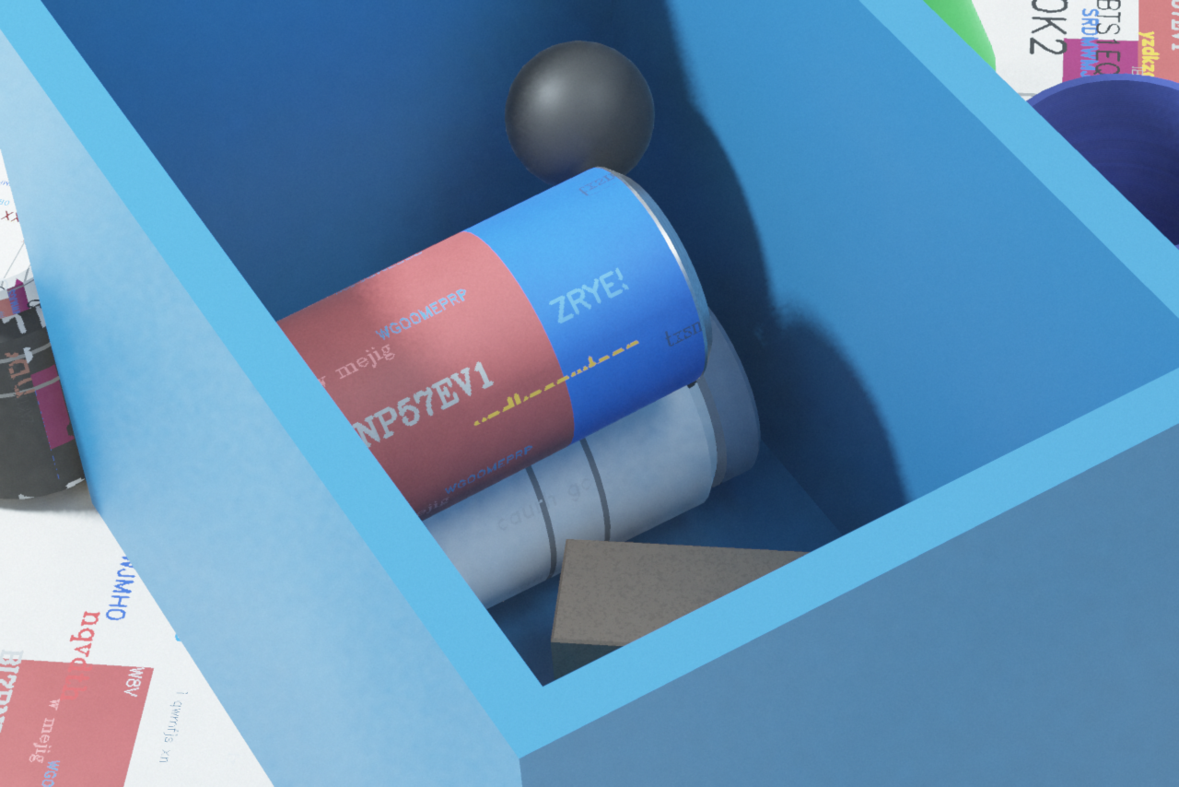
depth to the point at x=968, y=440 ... 34 inches
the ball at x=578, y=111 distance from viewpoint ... 36 inches
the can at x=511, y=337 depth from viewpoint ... 34 inches
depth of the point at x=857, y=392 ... 36 inches
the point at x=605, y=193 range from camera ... 35 inches
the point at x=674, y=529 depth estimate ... 39 inches
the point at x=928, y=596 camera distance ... 28 inches
